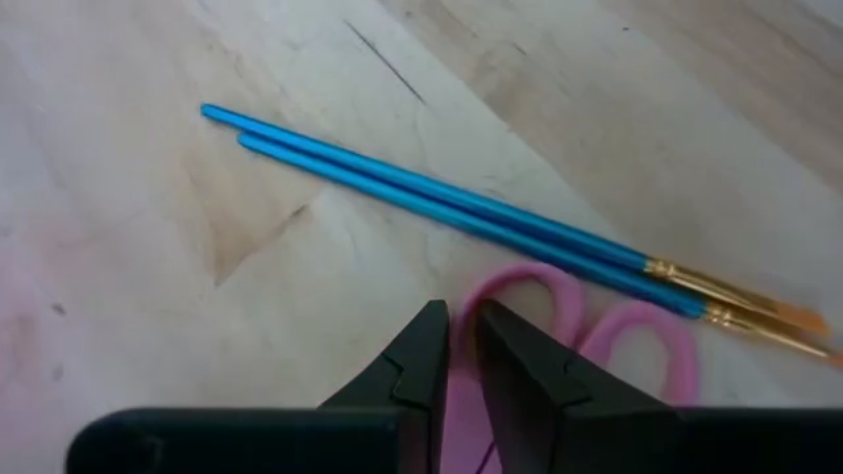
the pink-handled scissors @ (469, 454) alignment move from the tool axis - 0.0in to the right; 1.3in down.
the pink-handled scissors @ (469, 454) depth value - 4.2in.
